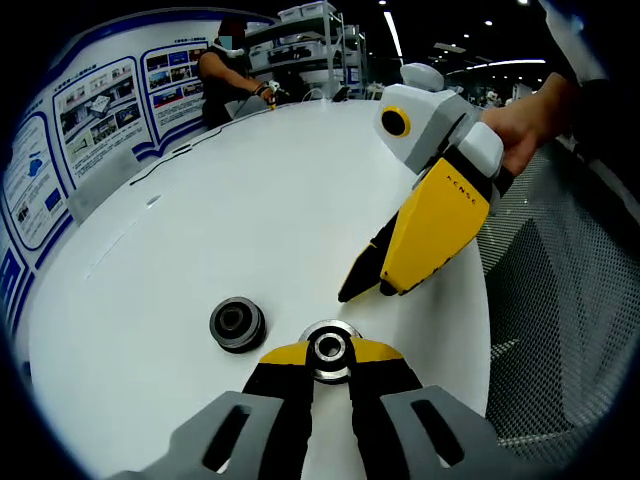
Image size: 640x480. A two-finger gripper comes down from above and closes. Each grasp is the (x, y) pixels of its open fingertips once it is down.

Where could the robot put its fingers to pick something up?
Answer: [[211, 356], [268, 301]]

